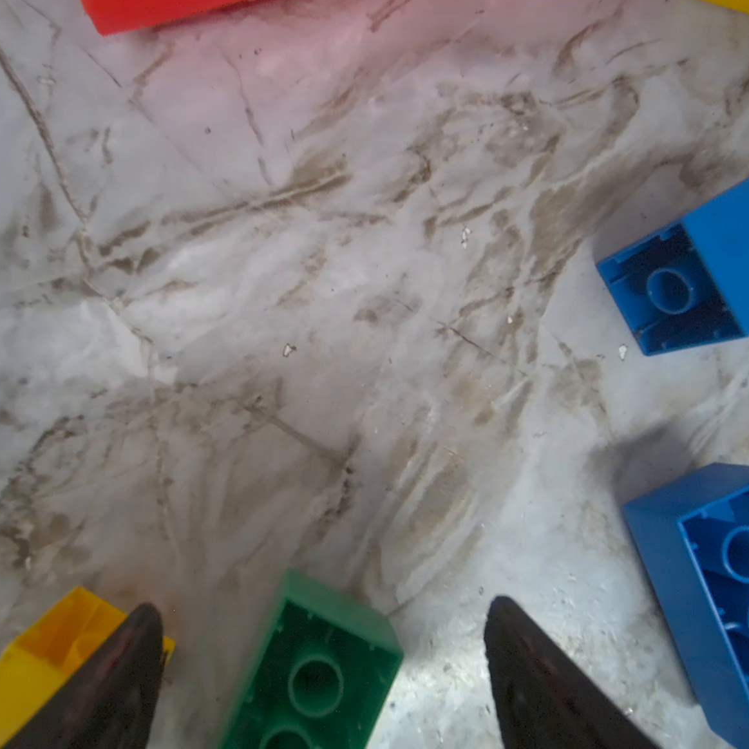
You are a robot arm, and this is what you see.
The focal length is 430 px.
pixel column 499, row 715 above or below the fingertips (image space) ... Below
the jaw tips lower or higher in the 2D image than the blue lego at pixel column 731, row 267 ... Lower
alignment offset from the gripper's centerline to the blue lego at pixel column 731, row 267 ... Right by 4.0 inches; up by 2.5 inches
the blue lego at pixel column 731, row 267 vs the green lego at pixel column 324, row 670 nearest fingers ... The green lego
